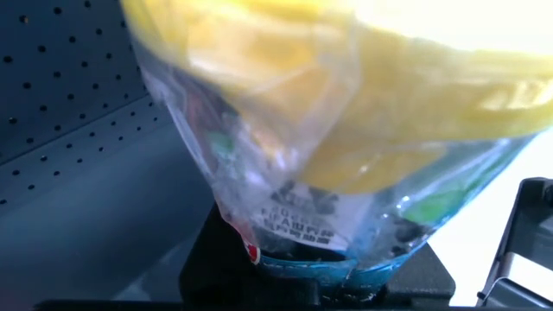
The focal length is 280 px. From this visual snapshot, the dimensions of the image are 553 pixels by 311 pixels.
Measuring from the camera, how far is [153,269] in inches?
10.15

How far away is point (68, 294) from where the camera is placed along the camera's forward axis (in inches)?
9.30

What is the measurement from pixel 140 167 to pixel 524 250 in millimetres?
549

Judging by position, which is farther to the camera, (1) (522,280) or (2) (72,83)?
(1) (522,280)

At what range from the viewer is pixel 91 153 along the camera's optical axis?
1.024 feet

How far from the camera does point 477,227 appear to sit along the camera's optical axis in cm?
46.4

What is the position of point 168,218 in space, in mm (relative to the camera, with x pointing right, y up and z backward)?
(-113, -62, -293)

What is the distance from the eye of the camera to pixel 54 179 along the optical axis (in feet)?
0.964

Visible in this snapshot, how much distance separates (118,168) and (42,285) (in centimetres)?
13.3

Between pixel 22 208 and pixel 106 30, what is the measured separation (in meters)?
0.198

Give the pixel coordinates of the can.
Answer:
(346,155)

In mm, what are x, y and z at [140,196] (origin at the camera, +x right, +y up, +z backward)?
(-150, -41, -308)

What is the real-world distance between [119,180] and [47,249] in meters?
0.091

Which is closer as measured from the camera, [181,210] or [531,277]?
[181,210]

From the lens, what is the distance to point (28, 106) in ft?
0.802

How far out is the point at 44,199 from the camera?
0.956 ft

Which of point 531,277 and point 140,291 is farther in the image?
point 531,277

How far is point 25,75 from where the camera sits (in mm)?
232
